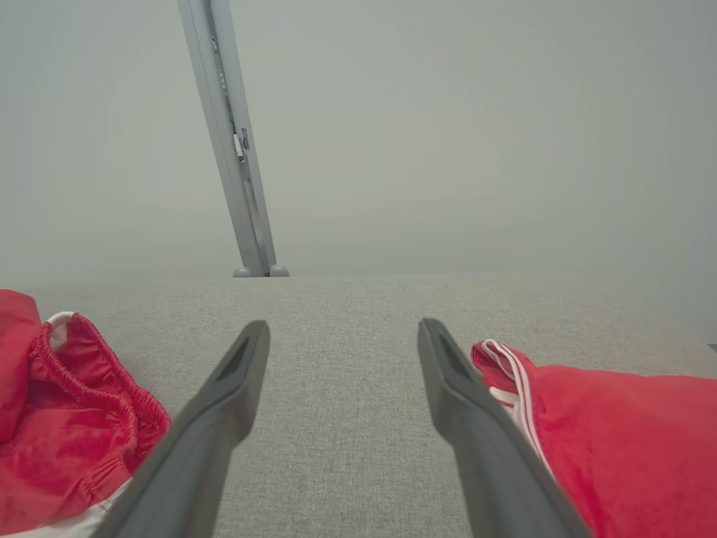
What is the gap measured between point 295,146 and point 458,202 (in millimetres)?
302

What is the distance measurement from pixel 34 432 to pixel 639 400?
37.9cm

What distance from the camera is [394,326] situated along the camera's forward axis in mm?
343

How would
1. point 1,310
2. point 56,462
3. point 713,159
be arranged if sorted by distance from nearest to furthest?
point 56,462 → point 1,310 → point 713,159

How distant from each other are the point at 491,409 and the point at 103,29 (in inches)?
30.92

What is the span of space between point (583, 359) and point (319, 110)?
527mm

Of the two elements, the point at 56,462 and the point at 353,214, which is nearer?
the point at 56,462

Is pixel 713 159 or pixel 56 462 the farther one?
pixel 713 159

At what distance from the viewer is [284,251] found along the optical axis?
29.34 inches

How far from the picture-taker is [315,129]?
2.088ft

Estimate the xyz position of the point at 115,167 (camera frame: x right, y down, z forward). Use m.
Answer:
(-0.460, -0.191, 0.678)

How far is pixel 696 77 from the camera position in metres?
0.56

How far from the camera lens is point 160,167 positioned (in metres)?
0.67

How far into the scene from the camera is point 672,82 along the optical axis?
56.3 cm

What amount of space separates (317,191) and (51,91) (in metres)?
0.50

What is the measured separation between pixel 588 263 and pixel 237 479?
712 millimetres

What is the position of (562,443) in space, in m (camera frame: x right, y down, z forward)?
(0.115, 0.099, 0.205)

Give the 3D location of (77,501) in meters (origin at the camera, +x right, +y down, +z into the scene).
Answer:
(-0.126, 0.104, 0.146)

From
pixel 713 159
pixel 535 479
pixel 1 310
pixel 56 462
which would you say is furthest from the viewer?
pixel 713 159

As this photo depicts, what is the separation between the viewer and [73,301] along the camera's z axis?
0.42 meters

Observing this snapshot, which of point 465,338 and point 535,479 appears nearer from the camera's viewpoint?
point 535,479

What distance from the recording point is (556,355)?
1.003 ft

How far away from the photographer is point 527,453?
0.07 metres
